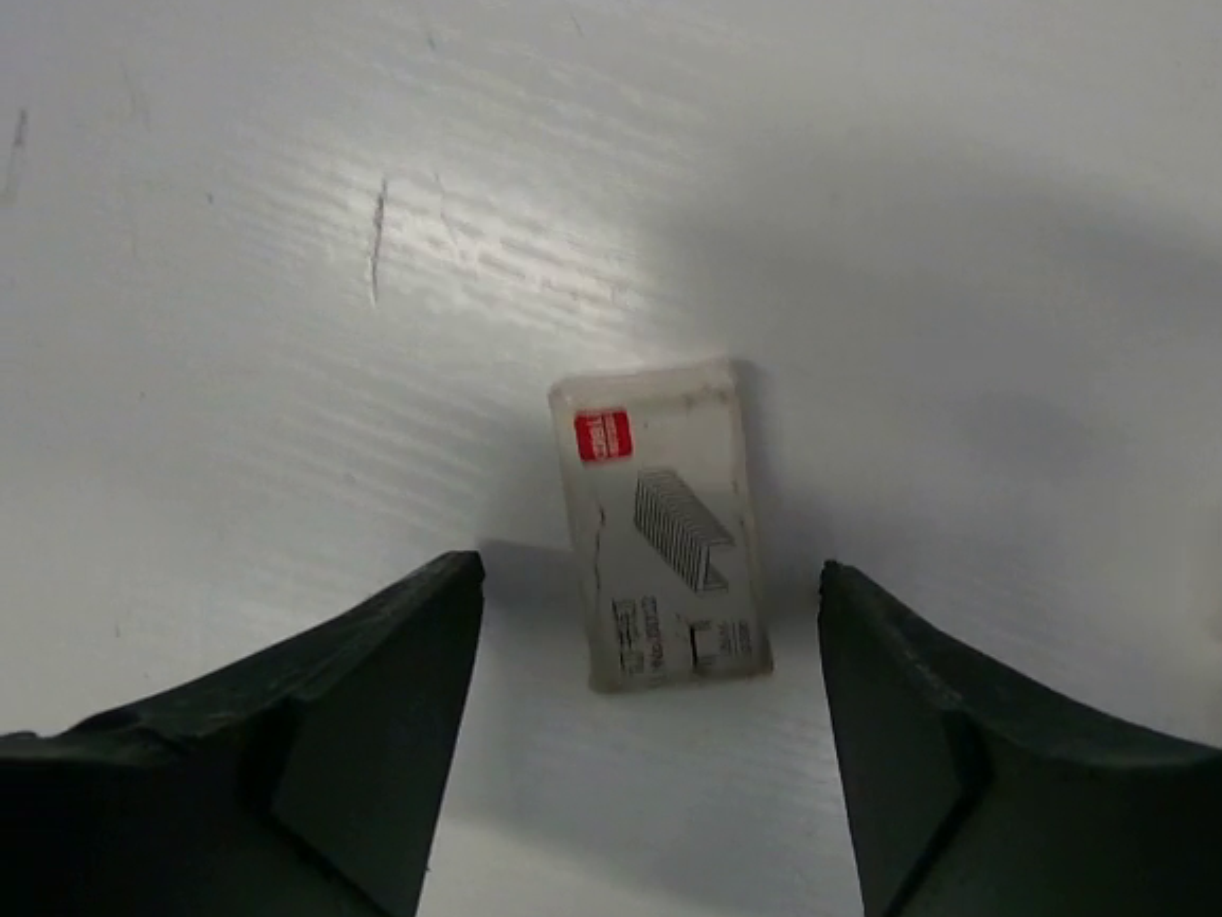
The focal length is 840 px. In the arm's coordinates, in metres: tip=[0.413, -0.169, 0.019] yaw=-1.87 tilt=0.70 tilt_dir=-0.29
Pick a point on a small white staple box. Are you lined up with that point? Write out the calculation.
Small white staple box: pixel (651, 441)
Spot straight below the gripper: (644, 579)
Error right in the image ≈ 0.001 m
Error up in the image ≈ 0.027 m
Image right, in the arm's axes = (cos(yaw), sin(yaw)) = (cos(-1.87), sin(-1.87)) = (-0.295, -0.956)
Image up, in the arm's axes = (-sin(yaw), cos(yaw)) = (0.956, -0.295)
Move = error right * image right + error up * image up = 0.001 * (-0.295, -0.956) + 0.027 * (0.956, -0.295) = (0.026, -0.009) m
Target = tip + move = (0.413, -0.169) + (0.026, -0.009) = (0.439, -0.178) m
Distance to move = sqrt(0.026^2 + (-0.009)^2) = 0.028 m
Lined up (within 0.02 m)? 0.028 >= 0.02, so no
